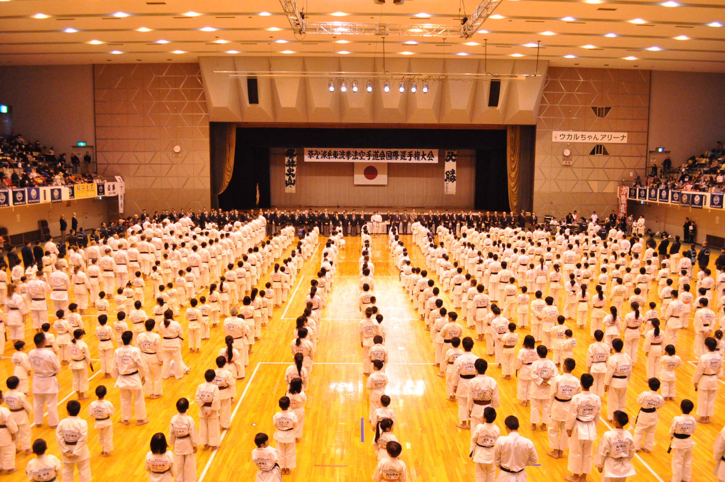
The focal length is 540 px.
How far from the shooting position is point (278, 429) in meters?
7.48

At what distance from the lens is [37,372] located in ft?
28.6

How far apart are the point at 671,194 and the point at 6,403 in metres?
29.6

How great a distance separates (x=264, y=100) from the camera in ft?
103

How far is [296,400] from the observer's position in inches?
313

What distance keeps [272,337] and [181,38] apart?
17968 mm

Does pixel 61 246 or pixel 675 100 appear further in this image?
pixel 675 100

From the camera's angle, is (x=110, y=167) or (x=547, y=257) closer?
(x=547, y=257)

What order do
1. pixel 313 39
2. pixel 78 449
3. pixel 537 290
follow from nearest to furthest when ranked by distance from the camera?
pixel 78 449 < pixel 537 290 < pixel 313 39

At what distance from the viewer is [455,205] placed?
4038cm

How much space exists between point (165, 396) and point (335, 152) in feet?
94.7

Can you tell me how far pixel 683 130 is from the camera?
33219mm

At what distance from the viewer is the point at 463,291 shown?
15.1 metres

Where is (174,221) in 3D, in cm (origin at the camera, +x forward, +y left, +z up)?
(2725, 943, 97)

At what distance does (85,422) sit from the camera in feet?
23.3

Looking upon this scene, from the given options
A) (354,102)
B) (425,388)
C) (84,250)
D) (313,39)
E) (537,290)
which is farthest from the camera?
(354,102)

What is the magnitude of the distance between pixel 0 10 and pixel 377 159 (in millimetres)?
22732

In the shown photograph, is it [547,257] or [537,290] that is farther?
[547,257]

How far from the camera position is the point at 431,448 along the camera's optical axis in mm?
8500

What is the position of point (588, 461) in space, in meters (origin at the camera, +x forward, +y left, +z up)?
(7.45, -3.09, -3.01)

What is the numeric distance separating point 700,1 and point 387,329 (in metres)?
15.9

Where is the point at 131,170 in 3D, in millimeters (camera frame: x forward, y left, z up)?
(33281, 14112, 4284)

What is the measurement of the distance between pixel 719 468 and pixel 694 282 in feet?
48.6
